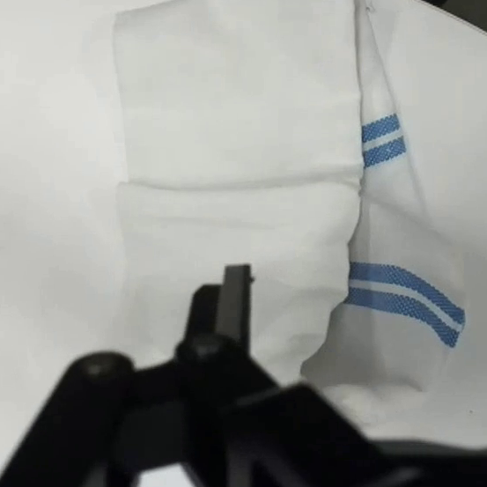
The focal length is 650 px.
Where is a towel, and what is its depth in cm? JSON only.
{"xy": [270, 184], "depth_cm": 39.1}
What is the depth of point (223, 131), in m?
0.392
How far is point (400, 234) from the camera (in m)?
0.385
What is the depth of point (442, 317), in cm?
38.4
